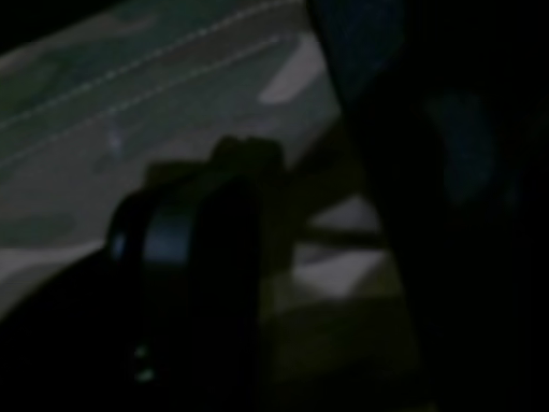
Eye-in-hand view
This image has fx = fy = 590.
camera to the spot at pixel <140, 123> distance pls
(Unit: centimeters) 11.8
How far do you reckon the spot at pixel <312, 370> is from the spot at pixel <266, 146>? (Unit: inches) 1.7
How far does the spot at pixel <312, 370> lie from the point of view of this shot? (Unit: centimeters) 11.5
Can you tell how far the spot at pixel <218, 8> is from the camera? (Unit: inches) 4.5
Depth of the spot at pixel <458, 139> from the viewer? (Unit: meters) 0.107
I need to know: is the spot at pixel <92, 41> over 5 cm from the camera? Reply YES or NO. YES.
